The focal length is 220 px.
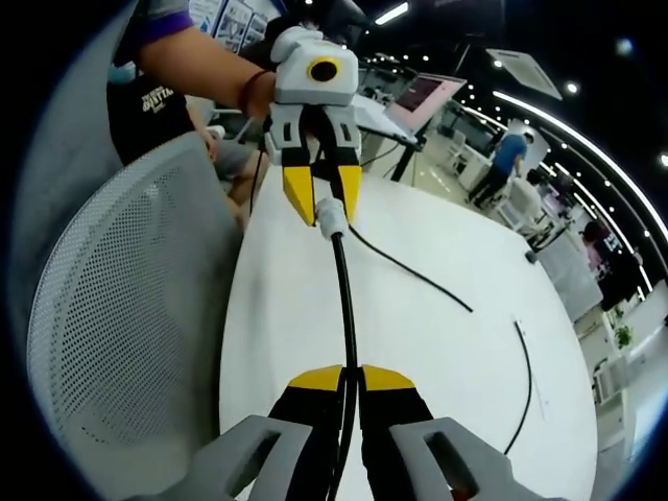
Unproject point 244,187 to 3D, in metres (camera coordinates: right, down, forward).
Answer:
(-0.450, -0.335, 0.902)

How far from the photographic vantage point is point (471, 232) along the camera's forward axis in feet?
2.02

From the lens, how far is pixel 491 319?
37.6 centimetres

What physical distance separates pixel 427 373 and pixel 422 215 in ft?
1.34

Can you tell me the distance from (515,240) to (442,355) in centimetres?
85.9

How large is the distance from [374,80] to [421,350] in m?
5.97

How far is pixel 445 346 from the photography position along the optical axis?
29.9cm

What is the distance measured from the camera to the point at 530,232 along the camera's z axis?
206.1cm

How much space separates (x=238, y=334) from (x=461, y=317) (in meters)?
0.36

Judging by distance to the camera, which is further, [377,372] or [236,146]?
[236,146]

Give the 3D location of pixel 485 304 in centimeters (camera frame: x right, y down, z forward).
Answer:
(31.0, 9.5, 40.3)

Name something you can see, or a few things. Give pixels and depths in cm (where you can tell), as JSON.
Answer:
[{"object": "cable", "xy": [343, 303]}, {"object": "counter", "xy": [419, 354], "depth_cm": 27.7}, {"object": "gland", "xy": [328, 217], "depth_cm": 14.9}]

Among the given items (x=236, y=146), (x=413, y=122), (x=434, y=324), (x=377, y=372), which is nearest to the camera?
(x=377, y=372)

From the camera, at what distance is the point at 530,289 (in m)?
0.55

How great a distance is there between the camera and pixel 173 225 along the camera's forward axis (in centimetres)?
19.2

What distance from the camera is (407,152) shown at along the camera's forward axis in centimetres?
68.9

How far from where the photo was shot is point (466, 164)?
3.74 meters

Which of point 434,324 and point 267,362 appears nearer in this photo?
point 267,362
